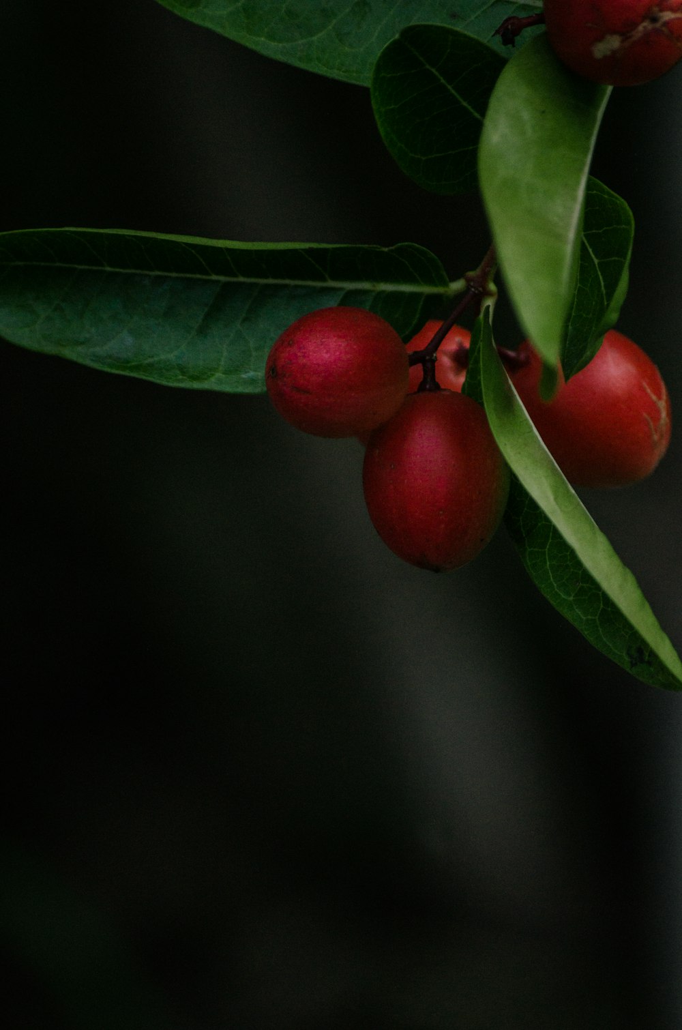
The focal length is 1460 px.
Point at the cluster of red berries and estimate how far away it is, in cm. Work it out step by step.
Pixel: (451, 430)
Edges: (272, 400), (665, 446)
Size in the image = √((665 − 272)² + (446 − 400)²) = 396 px
Physical size ≈ 4.5 cm
Distance = focal length × physical size / size in the image = 1460 × 4.5 / 396 = 16.6 cm
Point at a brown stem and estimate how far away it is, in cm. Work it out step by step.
Pixel: (469, 299)
Edges: (417, 363), (496, 258)
Size in the image = √((496 − 417)² + (363 − 258)²) = 131 px
Physical size ≈ 1.6 cm
Distance = focal length × physical size / size in the image = 1460 × 1.6 / 131 = 17.8 cm
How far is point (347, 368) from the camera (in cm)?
16.1
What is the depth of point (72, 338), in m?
0.183
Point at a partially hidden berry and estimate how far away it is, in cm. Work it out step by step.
Pixel: (601, 414)
Edges: (518, 352), (663, 453)
Size in the image = √((663 − 518)² + (453 − 352)²) = 177 px
Physical size ≈ 2.4 cm
Distance = focal length × physical size / size in the image = 1460 × 2.4 / 177 = 19.8 cm
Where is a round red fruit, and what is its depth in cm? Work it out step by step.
Pixel: (435, 481)
Edges: (435, 391), (435, 569)
Size in the image = 569 − 391 = 178 px
Physical size ≈ 2.1 cm
Distance = focal length × physical size / size in the image = 1460 × 2.1 / 178 = 17.2 cm
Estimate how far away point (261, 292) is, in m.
0.185
